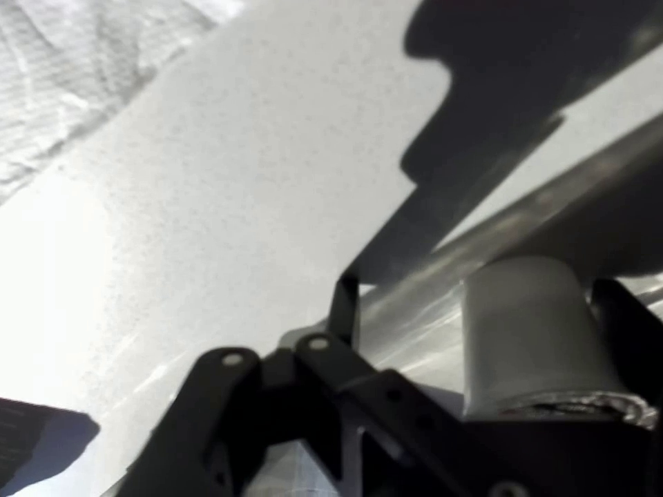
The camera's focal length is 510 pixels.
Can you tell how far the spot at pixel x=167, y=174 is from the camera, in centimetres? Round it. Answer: Somewhere near 12 cm.
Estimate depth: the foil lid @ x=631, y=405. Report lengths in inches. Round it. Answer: I'd say 5 in.
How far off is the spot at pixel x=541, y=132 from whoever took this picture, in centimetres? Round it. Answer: Its depth is about 11 cm.
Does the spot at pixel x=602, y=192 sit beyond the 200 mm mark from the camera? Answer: No
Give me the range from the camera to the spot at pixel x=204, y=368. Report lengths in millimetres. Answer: Close to 111 mm.
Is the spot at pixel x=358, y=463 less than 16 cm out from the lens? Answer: Yes
